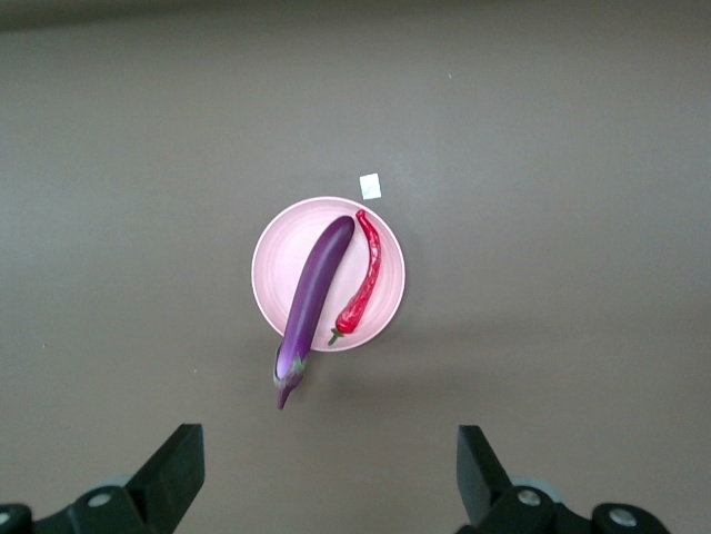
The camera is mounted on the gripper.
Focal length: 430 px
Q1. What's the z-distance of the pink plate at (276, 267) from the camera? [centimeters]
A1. 56.8cm

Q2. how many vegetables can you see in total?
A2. two vegetables

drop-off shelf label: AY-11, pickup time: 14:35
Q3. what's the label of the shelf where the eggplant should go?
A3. the shelf label is AY-11.

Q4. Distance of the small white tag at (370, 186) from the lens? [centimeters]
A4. 56.4cm

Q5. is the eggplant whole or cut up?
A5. the eggplant is whole.

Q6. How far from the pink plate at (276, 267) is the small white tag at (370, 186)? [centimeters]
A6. 16.3cm

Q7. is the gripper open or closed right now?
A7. the gripper is open.

